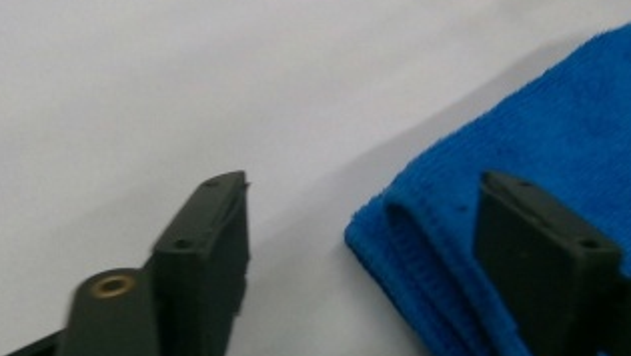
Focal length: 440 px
<question>how far away is the spot at pixel column 63, row 39 from the spot at pixel column 445, row 97
1. 36.3 centimeters
2. 14.4 centimeters
3. 9.1 centimeters
4. 22.9 centimeters</question>
<answer>2.</answer>
<question>Can you estimate how far the spot at pixel column 263, row 185 is from the spot at pixel column 299, row 325?
1. 8.4 centimeters
2. 2.4 centimeters
3. 4.5 centimeters
4. 15.6 centimeters</question>
<answer>3.</answer>
<question>Range to the spot at pixel column 299, row 325?
1. 12.3 centimeters
2. 19.4 centimeters</question>
<answer>1.</answer>
<question>What's the as-the-crow-flies distance from the spot at pixel column 439, row 155 to the spot at pixel column 409, row 317?
1. 17.3 centimeters
2. 4.6 centimeters
3. 8.9 centimeters
4. 2.4 centimeters</question>
<answer>2.</answer>
